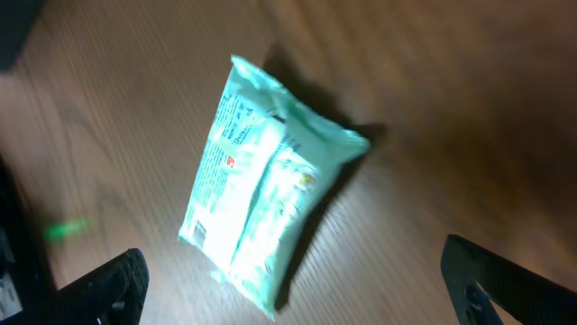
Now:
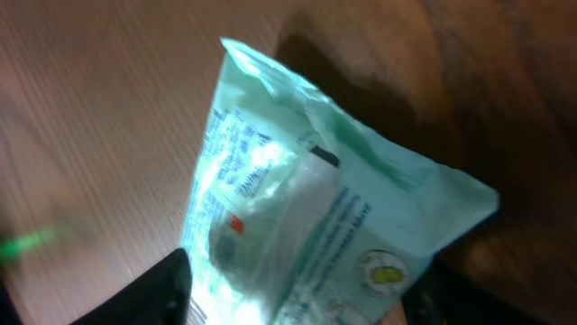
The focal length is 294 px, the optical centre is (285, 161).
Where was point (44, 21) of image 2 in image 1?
[108, 53]
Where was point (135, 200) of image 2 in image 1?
[159, 174]
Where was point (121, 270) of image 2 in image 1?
[144, 230]
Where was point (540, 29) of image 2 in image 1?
[376, 56]
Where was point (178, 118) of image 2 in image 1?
[192, 113]
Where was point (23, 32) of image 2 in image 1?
[92, 61]
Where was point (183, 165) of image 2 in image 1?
[193, 145]
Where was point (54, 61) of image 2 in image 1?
[111, 80]
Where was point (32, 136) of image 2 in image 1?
[87, 133]
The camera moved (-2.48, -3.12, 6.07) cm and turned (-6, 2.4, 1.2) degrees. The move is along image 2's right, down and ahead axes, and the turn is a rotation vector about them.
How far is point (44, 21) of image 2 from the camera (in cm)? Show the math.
Match in image 1: (108, 53)
Lens distortion: small
With the camera's turn undone = (108, 53) rotated by (6, -2.4, -1.2) degrees = (79, 17)
Shift in x = 79 - 44 = 35 px
Pixels from centre = 79 - 285 = -206 px
Depth = (focal length × move right - pixels from centre × move ahead) / shift = (294 × (-2.48) - (-206) × 6.07) / 35 = (-729.12 - (-1250.42)) / 35 = 521.3 / 35 = 14.9 cm
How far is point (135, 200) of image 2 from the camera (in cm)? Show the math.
Match in image 1: (159, 174)
Lens distortion: small
With the camera's turn undone = (159, 174) rotated by (6, -2.4, -1.2) degrees = (144, 146)
Shift in y = 146 - 200 = -54 px
Pixels from centre = 146 - 161 = -15 px
Depth = (focal length × move down - pixels from centre × move ahead) / shift = (294 × (-3.12) - (-15) × 6.07) / (-54) = (-917.28 - (-91.05)) / (-54) = -826.23 / (-54) = 15.3 cm
